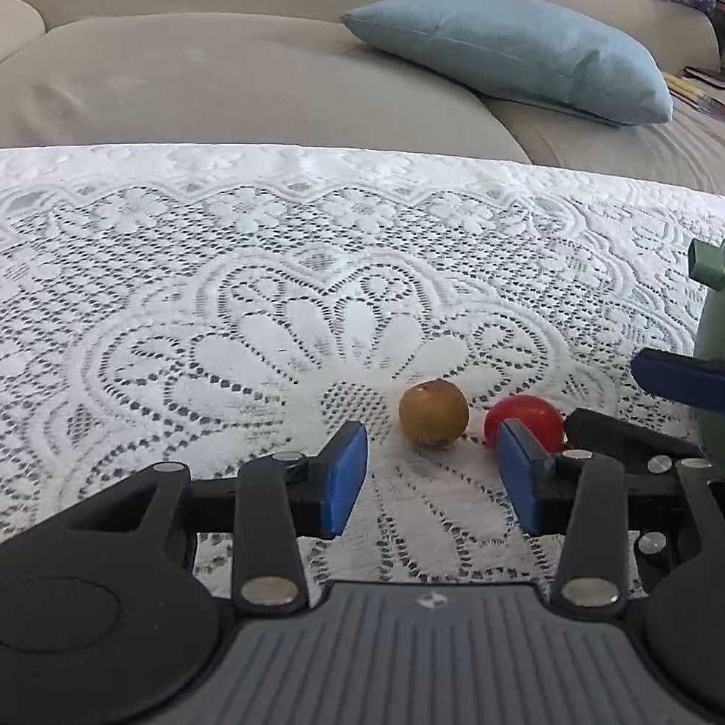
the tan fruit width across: 3 cm
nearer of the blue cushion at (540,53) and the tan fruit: the tan fruit
